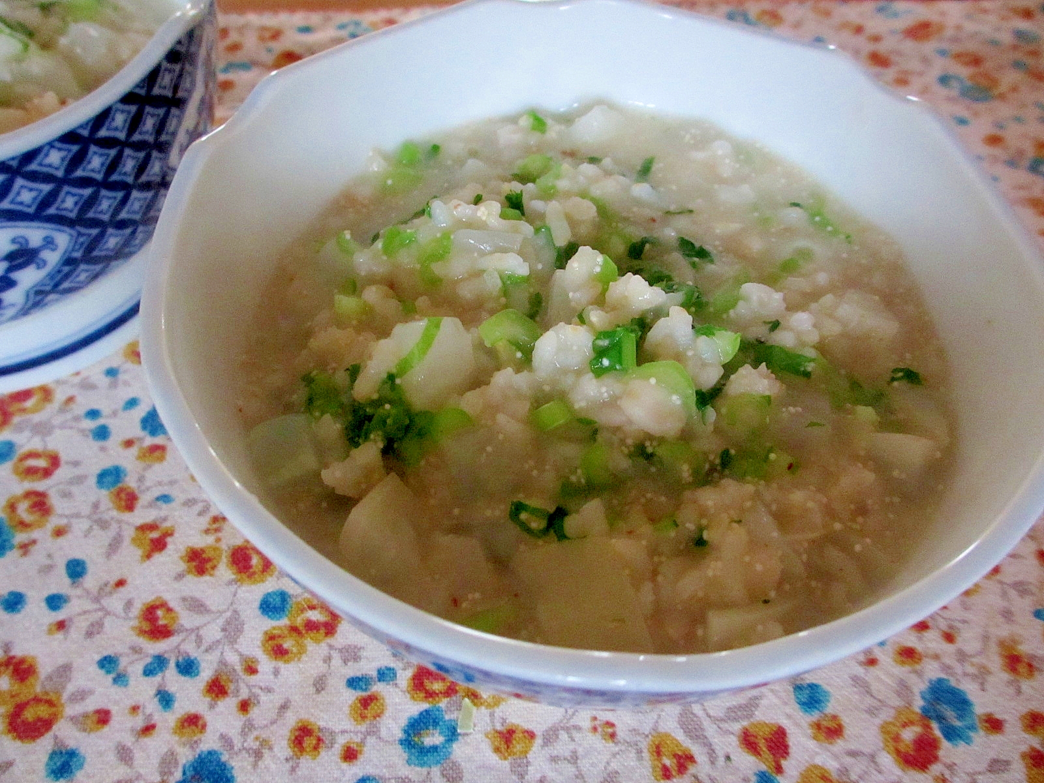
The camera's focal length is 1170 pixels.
Set the gripper width for the congee in bowl @ column 603, row 384: how wide is it? (Unit: cm)
Answer:
10.8 cm
The chopped green vegetable @ column 669, row 380 is how far from the camera? (Unit: cm)
Answer:
17.3 cm
How far apart, point to point, are the congee in bowl @ column 603, row 384 and the chopped green vegetable @ column 669, row 380? (Unit: cm)
Answer:
1.0 cm
